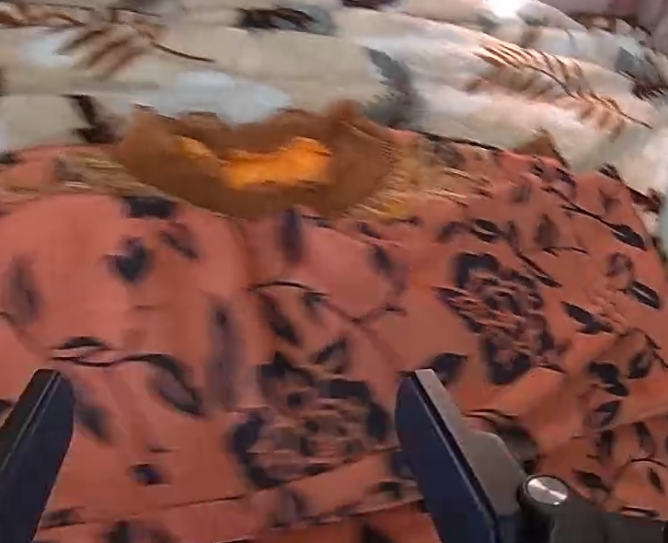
Q: Depth reading at the spot at (410, 515)?
A: 8 inches
Q: Depth of the spot at (344, 143) from the viewer?
A: 13 inches
Q: What's the z-distance of the spot at (459, 126) from the camera?
A: 16 inches
Q: Camera distance of the spot at (119, 284)?
A: 9 inches
